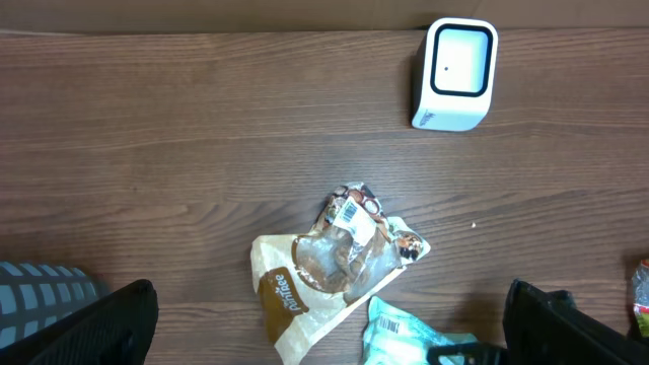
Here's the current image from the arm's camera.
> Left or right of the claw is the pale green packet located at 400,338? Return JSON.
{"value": "right"}
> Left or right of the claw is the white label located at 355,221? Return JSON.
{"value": "right"}
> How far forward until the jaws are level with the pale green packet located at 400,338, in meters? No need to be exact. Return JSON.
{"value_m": 0.19}
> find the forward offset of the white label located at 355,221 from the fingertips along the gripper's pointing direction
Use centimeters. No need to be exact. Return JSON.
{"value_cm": 26}
